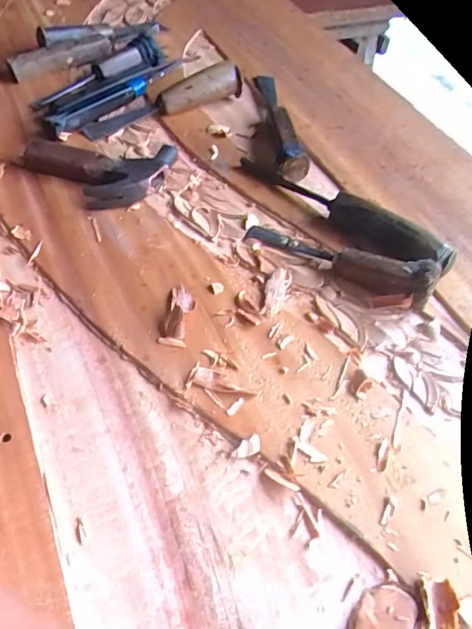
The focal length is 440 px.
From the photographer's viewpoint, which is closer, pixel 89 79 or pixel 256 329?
pixel 256 329

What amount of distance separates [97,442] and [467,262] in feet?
1.236

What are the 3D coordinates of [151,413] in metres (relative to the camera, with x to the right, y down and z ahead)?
(-0.065, 0.076, 0.338)

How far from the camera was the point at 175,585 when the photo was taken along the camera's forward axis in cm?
27.5

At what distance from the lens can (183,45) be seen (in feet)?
2.211

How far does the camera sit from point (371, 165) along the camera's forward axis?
52.3 cm

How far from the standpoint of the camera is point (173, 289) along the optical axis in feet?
1.300

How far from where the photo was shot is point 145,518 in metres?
0.296

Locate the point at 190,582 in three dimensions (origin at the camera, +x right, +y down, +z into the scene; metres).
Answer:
(-0.028, 0.167, 0.276)

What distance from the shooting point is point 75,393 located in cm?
34.1

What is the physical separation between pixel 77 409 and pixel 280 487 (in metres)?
0.161

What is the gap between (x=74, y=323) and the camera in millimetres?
377

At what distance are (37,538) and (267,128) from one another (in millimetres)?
486

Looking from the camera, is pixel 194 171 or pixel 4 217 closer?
pixel 4 217

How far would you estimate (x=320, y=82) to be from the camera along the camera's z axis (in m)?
0.624

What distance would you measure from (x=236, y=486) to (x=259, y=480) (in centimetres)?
1.6

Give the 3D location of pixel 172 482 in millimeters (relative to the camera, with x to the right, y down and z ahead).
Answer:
(-45, 118, 310)

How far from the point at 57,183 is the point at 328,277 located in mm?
298

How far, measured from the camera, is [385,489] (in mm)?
311

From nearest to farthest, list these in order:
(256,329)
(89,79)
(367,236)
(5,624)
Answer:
(5,624) → (256,329) → (367,236) → (89,79)

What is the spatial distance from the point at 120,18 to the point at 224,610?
0.776 m

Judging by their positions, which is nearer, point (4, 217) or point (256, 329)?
point (256, 329)

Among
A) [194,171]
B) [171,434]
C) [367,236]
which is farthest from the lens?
[194,171]
